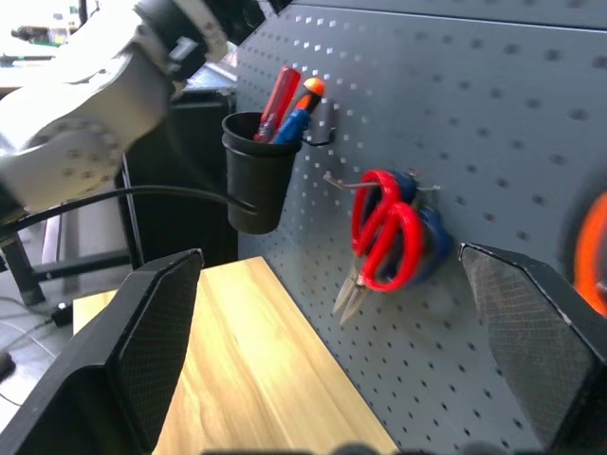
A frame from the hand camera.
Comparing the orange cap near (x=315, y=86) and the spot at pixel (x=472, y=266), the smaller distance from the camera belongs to the spot at pixel (x=472, y=266).
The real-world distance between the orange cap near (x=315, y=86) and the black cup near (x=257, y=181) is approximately 10.6 cm.
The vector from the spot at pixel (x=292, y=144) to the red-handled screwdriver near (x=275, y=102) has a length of 5.2 cm.
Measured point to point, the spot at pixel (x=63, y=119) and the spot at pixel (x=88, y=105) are 1.6 cm apart.
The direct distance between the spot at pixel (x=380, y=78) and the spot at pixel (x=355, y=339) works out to 27.4 cm.
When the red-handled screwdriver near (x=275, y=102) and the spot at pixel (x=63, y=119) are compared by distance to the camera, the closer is the spot at pixel (x=63, y=119).
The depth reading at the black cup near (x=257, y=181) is 37.6 cm.
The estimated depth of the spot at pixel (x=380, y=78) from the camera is 30.4 cm.
